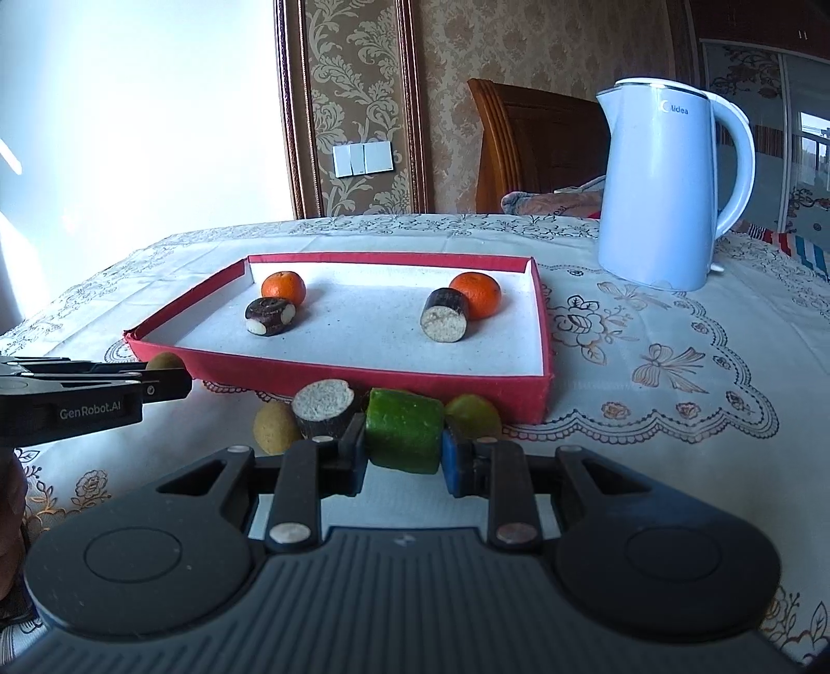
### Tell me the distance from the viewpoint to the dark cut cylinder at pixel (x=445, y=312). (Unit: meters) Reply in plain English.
The camera sees the dark cut cylinder at pixel (x=445, y=312) at a depth of 0.269 meters.

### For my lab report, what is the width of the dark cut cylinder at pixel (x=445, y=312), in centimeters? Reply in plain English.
Side to side, the width of the dark cut cylinder at pixel (x=445, y=312) is about 3.3 centimeters.

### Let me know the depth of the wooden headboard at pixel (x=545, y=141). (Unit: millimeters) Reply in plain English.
From where the picture was taken, the wooden headboard at pixel (x=545, y=141) is about 1232 millimeters away.

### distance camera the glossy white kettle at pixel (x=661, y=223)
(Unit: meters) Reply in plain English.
The glossy white kettle at pixel (x=661, y=223) lies at roughly 0.334 meters from the camera.

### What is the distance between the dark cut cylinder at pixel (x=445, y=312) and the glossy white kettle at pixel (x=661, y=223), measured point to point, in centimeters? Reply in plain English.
In the real scene, the dark cut cylinder at pixel (x=445, y=312) and the glossy white kettle at pixel (x=661, y=223) are separated by 27.3 centimeters, point to point.

